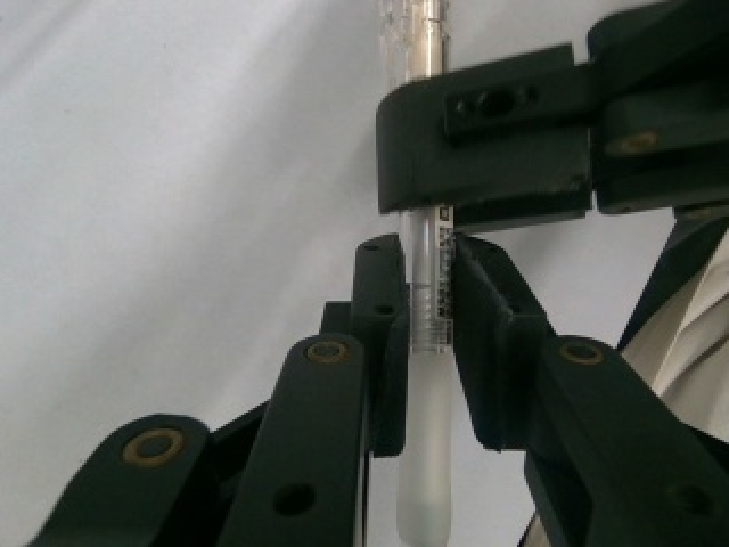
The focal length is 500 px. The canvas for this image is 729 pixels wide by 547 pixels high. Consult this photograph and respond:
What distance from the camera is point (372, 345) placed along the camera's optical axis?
0.266ft

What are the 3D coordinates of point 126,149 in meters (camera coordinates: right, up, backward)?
(-0.063, 0.033, -0.135)

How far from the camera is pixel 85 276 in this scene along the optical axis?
0.429 feet

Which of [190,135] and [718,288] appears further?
[718,288]

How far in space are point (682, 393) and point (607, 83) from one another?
22.0 cm

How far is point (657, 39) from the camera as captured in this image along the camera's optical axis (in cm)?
6.3

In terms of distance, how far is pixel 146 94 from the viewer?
137mm

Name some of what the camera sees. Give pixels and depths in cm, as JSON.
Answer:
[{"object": "frosted cap", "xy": [427, 438], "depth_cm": 10.2}]

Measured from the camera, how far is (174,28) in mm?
139

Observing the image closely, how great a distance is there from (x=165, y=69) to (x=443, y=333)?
10.6 centimetres

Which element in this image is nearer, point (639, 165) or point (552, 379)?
point (552, 379)

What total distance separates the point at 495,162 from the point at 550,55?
18 millimetres

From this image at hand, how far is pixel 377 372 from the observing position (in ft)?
0.27

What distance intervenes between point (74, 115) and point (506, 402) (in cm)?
12.6

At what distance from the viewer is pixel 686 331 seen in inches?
9.56

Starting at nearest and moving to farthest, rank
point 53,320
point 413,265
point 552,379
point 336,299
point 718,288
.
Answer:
point 552,379 < point 413,265 < point 53,320 < point 336,299 < point 718,288

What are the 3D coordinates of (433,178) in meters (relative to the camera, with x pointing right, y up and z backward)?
(0.013, 0.017, -0.088)

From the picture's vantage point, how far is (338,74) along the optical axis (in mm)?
156
